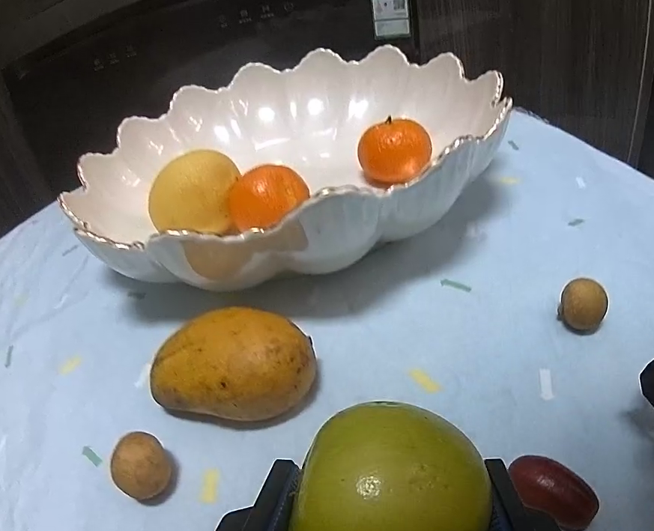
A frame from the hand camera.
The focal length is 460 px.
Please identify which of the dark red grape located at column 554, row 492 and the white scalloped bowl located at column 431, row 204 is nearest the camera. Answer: The dark red grape is closer.
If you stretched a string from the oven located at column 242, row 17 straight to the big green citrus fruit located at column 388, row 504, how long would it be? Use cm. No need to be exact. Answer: 58 centimeters or so.
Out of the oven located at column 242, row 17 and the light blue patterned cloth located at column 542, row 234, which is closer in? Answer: That would be the light blue patterned cloth.
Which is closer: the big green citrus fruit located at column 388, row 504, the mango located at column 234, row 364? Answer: The big green citrus fruit is closest.
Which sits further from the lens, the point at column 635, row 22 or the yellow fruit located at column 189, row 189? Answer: The point at column 635, row 22 is further.
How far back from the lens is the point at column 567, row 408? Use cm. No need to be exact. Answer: Estimated at 15 centimeters.
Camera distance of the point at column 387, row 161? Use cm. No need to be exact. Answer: Approximately 28 centimeters.
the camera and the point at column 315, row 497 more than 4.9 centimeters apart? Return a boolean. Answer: True
